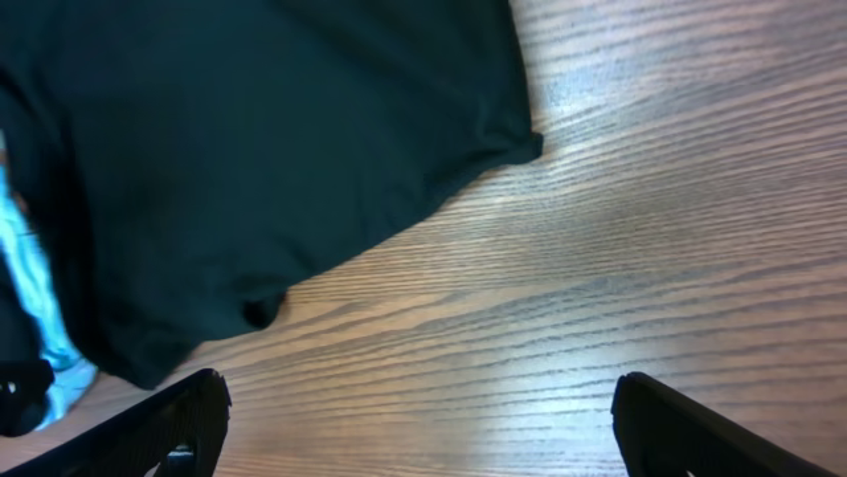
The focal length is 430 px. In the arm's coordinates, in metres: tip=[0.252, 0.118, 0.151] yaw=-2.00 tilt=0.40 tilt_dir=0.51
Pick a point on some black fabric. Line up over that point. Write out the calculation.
Black fabric: pixel (242, 134)
Going straight down, the gripper lands at: (512, 244)
Gap right in the picture ≈ -0.187 m
Gap up in the picture ≈ 0.063 m
Picture right, in the arm's axes = (cos(yaw), sin(yaw)) = (cos(-2.00), sin(-2.00)) = (-0.416, -0.909)
Picture up, in the arm's axes = (-sin(yaw), cos(yaw)) = (0.909, -0.416)
Move = gap right · picture right + gap up · picture up = -0.187 · (-0.416, -0.909) + 0.063 · (0.909, -0.416) = (0.135, 0.144) m
New position = tip + move = (0.252, 0.118) + (0.135, 0.144) = (0.387, 0.262) m
Distance to move = √(0.135² + 0.144²) = 0.197 m
Already lined up (within 0.02 m)? 0.197 ≥ 0.02, so no
